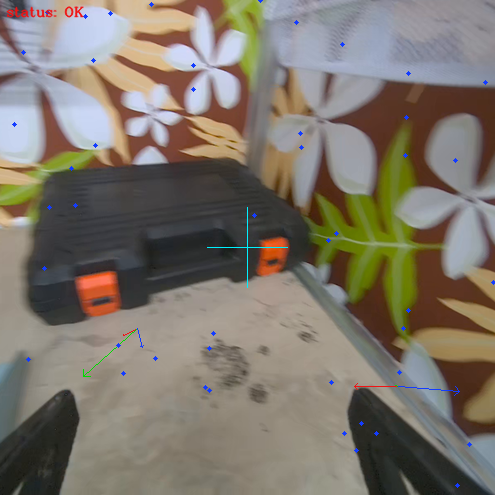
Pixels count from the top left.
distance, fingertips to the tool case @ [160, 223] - 29.2 cm.
